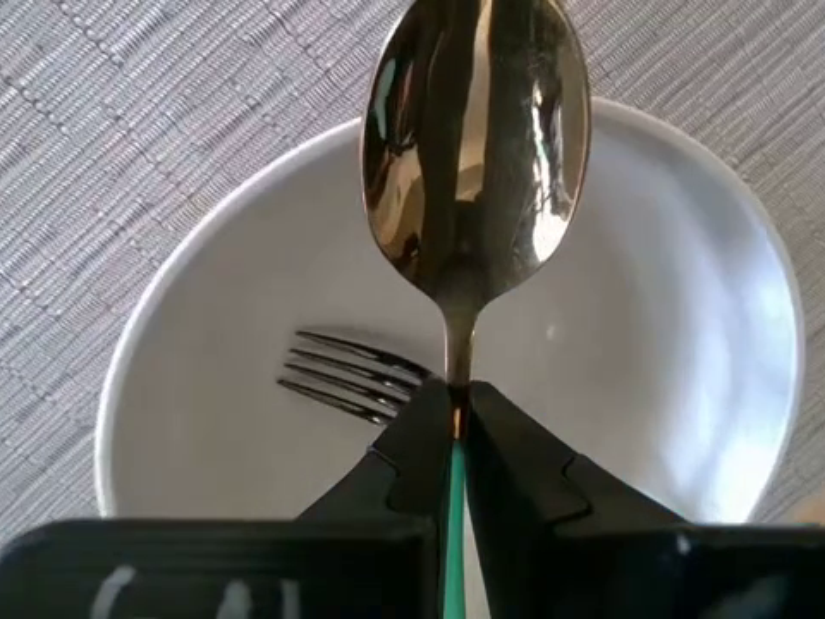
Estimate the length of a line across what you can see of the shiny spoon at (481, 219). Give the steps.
Actual span: about 3.4 cm
Endpoints: (370, 219), (571, 219)
Span in the image = 571 - 370 = 201 px
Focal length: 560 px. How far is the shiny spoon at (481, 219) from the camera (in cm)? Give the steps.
Distance = focal length * actual span / span in the image = 560 * 3.4 / 201 = 9.5 cm
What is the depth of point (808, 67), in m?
0.185
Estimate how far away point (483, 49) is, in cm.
8.9
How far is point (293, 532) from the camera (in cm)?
3.4
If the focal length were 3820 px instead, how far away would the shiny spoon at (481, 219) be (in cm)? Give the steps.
Distance = focal length * actual span / span in the image = 3820 * 3.4 / 201 = 64.6 cm
